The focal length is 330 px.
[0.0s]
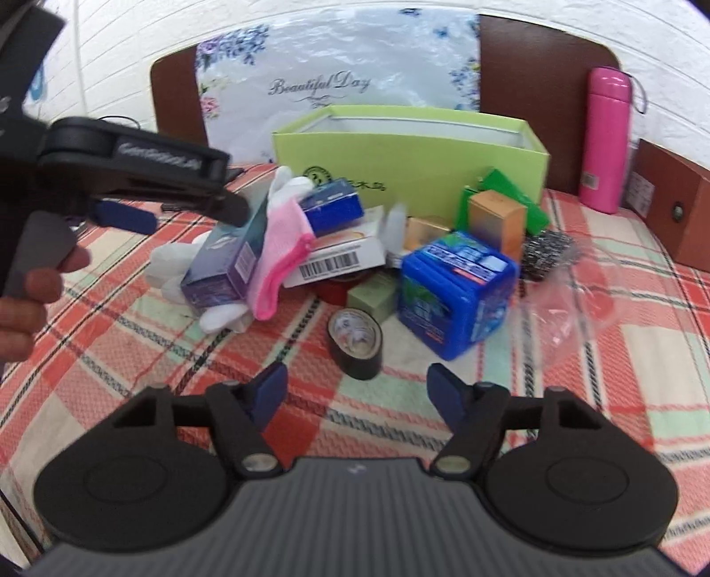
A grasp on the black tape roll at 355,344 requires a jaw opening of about 3.1 cm.
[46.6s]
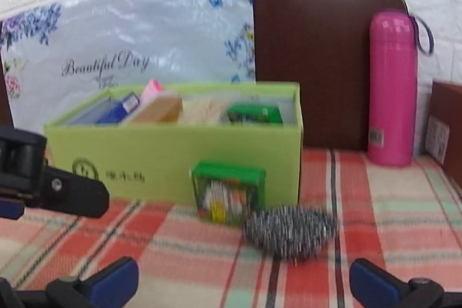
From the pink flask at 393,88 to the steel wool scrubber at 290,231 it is 23.7 cm.
